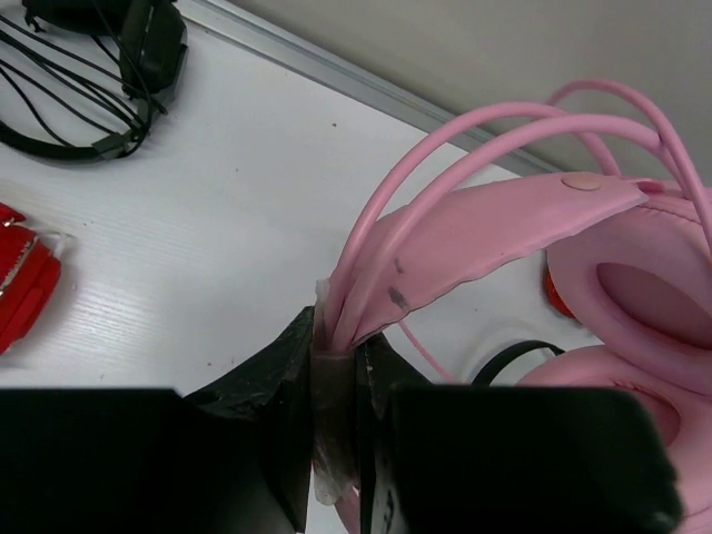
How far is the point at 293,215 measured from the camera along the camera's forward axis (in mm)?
465

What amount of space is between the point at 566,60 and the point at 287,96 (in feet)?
0.967

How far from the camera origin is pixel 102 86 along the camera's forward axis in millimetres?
394

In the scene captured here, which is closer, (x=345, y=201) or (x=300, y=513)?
(x=300, y=513)

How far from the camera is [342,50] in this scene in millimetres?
515

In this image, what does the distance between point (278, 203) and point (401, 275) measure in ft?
1.186

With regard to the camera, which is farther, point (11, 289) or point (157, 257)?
point (157, 257)

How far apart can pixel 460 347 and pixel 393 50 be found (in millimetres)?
356

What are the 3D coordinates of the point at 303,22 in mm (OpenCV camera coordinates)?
(-59, -279, 487)

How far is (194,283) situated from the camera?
417mm

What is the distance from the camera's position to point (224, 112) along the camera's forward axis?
0.446 meters

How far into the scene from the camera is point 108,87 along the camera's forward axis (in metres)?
0.395

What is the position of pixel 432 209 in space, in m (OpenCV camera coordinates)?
(0.022, -0.018, 0.126)

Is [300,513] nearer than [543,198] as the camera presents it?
Yes

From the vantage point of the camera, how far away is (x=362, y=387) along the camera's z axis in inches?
3.31

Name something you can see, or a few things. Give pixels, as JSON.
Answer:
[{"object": "padded band", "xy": [501, 228]}]

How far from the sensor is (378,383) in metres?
0.085

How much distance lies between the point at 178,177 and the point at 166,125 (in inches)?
2.08
